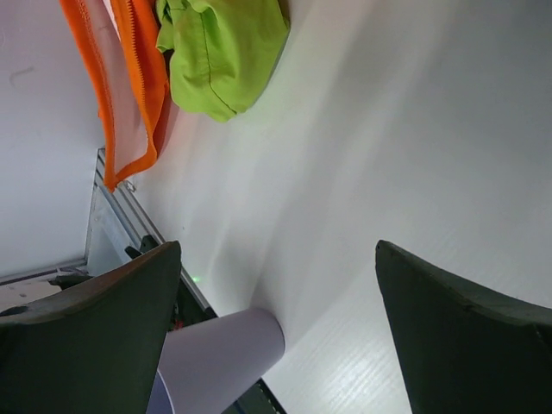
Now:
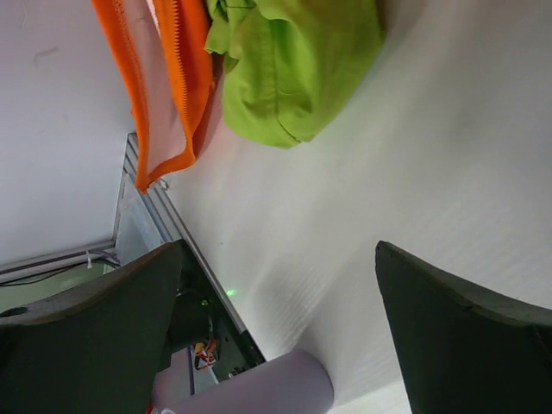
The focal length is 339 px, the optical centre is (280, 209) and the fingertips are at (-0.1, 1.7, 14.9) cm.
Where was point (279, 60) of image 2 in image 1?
[210, 44]
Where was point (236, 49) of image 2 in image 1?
[176, 36]
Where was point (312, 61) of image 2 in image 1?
[232, 39]
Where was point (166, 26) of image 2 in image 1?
[124, 28]
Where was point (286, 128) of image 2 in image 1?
[219, 95]
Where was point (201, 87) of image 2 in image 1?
[157, 84]
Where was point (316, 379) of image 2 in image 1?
[270, 330]
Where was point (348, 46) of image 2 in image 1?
[257, 27]
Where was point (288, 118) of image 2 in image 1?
[219, 86]
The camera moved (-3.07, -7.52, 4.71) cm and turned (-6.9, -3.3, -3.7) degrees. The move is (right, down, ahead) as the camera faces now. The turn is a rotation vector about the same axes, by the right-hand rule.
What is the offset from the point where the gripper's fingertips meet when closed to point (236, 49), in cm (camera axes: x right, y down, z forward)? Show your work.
Match in image 1: (176, 36)
Lens distortion: small
Corrected for the turn = (176, 36) rotated by (6.9, 3.3, 3.7) degrees = (204, -22)
Disparity in y = -22 − 49 = -71 px
Pixels from centre = -22 − 209 = -231 px
Depth = (focal length × move down − pixels from centre × move ahead) / disparity = (339 × (-7.52) − (-231) × 4.71) / (-71) = (-2549.28 − (-1088.01)) / (-71) = -1461.27 / (-71) = 20.6 cm
Right of the camera = (x − centre x) × depth / focal length = (236 − 280) × 20.6 / 339 = -2.7 cm
Down from the camera = (y − centre y) × depth / focal length = (49 − 209) × 20.6 / 339 = -9.7 cm
From the fingertips = (right, down, depth) − fingertips = (-2.7, -9.7, 20.6) − (-0.1, 1.7, 14.9) = (-2.6, -11.4, 5.7) cm
Would the fingertips close on that exact spot? no
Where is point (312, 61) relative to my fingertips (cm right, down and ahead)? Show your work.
Match in image 1: (232, 39)
Lens distortion: small
Corrected for the turn = (232, 39) rotated by (6.9, 3.3, 3.7) degrees = (262, -17)
Disparity in y = -17 − 61 = -78 px
Pixels from centre = -17 − 209 = -226 px
Depth = (focal length × move down − pixels from centre × move ahead) / disparity = (339 × (-7.52) − (-226) × 4.71) / (-78) = (-2549.28 − (-1064.46)) / (-78) = -1484.82 / (-78) = 19.0 cm
Right of the camera = (x − centre x) × depth / focal length = (312 − 280) × 19.0 / 339 = 1.8 cm
Down from the camera = (y − centre y) × depth / focal length = (61 − 209) × 19.0 / 339 = -8.3 cm
From the fingertips = (right, down, depth) − fingertips = (1.8, -8.3, 19.0) − (-0.1, 1.7, 14.9) = (1.9, -10.0, 4.1) cm
Would the fingertips close on that exact spot? no
